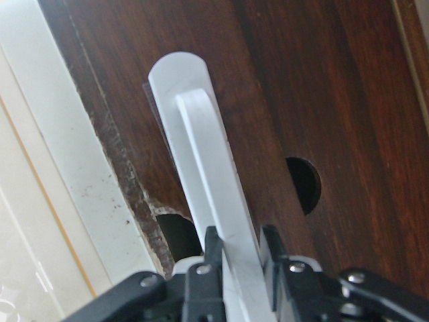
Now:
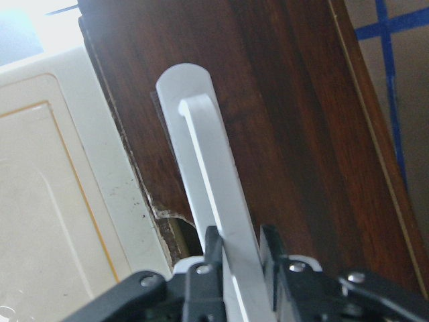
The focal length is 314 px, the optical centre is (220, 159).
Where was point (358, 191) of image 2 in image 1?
[402, 183]
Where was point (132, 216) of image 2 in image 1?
[112, 222]
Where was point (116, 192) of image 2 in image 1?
[90, 193]
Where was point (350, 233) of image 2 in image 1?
[391, 234]
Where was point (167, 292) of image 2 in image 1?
on the gripper
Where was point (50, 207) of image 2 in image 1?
[3, 214]
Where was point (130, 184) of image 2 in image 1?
[107, 182]
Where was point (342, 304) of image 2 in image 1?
on the gripper
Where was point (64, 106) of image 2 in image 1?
[11, 78]
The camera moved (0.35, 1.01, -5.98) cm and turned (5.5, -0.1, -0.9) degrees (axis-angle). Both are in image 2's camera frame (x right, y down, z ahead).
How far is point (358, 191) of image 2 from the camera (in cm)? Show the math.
Same point in image 1: (402, 183)
Lens distortion: small
With the camera's turn undone = (402, 183) rotated by (-5.5, 0.1, 0.9) degrees = (404, 217)
Shift in x = 404 - 358 = 46 px
Pixels from centre = 404 - 220 = 184 px
Depth = (focal length × move right - pixels from centre × move ahead) / shift = (314 × 0.35 - 184 × (-5.98)) / 46 = (109.9 - (-1100.32)) / 46 = 1210.22 / 46 = 26.3 cm
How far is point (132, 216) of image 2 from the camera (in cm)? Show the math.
Same point in image 1: (112, 222)
Lens distortion: small
With the camera's turn undone = (112, 222) rotated by (-5.5, 0.1, 0.9) degrees = (109, 252)
Shift in y = 252 - 216 = 36 px
Pixels from centre = 252 - 159 = 93 px
Depth = (focal length × move down - pixels from centre × move ahead) / shift = (314 × 1.01 - 93 × (-5.98)) / 36 = (317.14 - (-556.14)) / 36 = 873.28 / 36 = 24.3 cm
